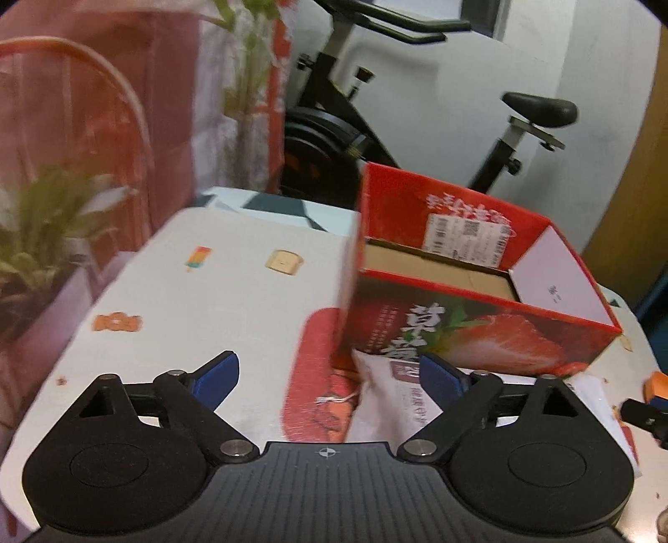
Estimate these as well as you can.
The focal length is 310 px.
Question: Check whether the camera can see a patterned tablecloth.
Answer: yes

